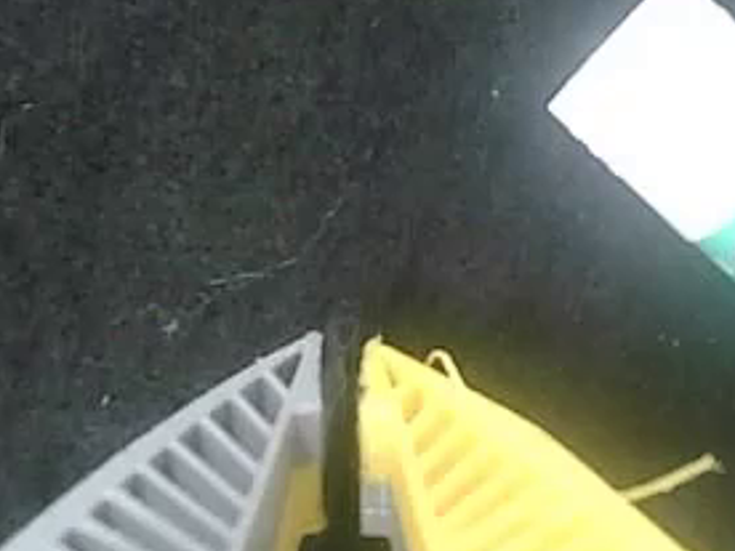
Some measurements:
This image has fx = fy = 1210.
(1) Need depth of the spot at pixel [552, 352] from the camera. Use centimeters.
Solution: ~14 centimeters
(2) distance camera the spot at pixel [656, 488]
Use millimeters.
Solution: ~136 millimeters
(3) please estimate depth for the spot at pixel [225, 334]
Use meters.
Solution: ~0.14 meters
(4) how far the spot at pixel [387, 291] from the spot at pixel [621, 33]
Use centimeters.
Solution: ~4 centimeters
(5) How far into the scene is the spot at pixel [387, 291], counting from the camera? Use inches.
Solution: ~5 inches
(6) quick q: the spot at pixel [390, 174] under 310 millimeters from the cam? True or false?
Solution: true
